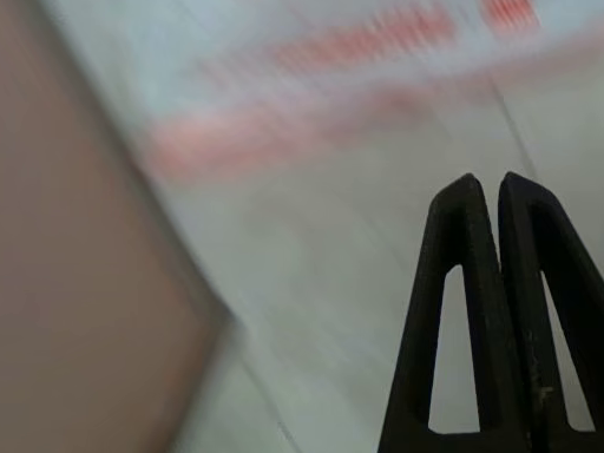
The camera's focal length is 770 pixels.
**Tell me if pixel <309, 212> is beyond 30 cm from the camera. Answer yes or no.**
yes

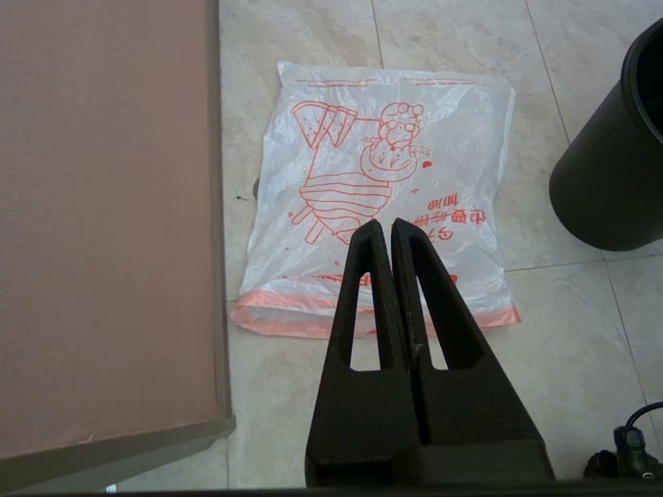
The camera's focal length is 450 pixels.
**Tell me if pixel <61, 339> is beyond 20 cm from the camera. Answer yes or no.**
yes

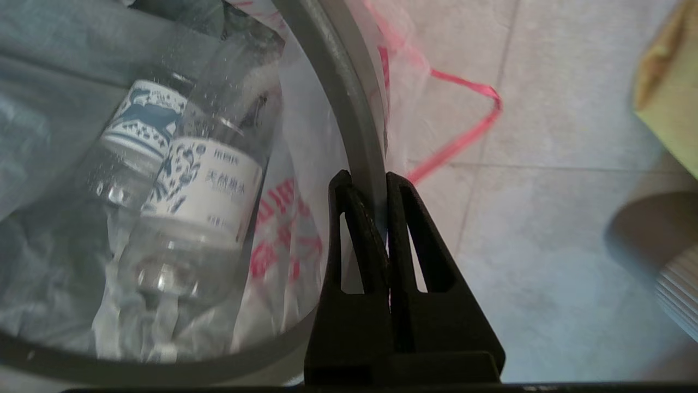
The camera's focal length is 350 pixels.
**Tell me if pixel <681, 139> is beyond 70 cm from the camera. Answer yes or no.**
no

